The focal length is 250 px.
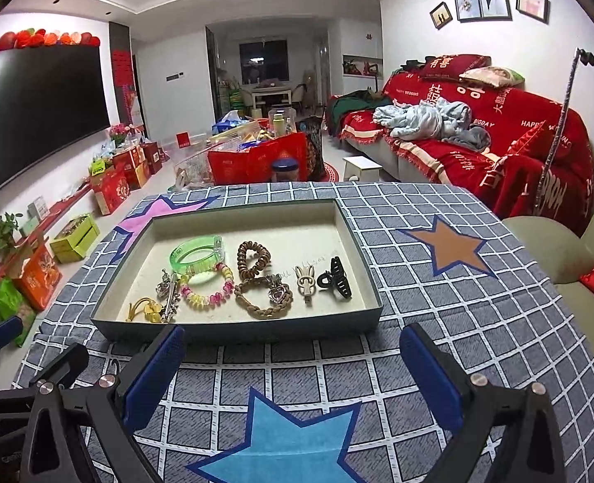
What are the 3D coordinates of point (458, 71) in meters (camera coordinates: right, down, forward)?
(1.220, -1.308, 1.304)

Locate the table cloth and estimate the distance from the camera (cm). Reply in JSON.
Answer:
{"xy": [443, 303], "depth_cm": 23.8}

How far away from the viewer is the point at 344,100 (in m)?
2.526

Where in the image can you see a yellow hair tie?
(146, 309)

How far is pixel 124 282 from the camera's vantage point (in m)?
0.266

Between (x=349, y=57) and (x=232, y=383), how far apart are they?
503.9cm

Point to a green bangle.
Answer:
(198, 254)

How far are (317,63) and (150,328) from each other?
20.379 ft

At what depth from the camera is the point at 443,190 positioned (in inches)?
18.64

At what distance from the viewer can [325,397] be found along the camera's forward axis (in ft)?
0.558

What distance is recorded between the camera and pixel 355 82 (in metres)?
3.959

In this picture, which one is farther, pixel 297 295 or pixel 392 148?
pixel 392 148

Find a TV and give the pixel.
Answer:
[31,113]

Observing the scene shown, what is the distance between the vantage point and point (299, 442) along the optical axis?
0.139 metres

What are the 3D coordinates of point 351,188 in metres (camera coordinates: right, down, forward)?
(0.106, -0.105, 0.483)

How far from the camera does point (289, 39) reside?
4.356 meters

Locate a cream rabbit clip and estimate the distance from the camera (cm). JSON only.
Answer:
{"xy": [306, 282], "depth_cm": 26.9}

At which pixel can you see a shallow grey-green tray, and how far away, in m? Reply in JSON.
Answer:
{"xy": [233, 330], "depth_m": 0.198}

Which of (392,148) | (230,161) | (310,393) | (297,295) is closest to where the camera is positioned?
(310,393)

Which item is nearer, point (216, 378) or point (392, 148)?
point (216, 378)

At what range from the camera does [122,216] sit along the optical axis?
5.690 ft

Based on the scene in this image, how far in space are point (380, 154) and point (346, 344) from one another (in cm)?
179.9

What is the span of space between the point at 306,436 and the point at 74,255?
187.2 centimetres
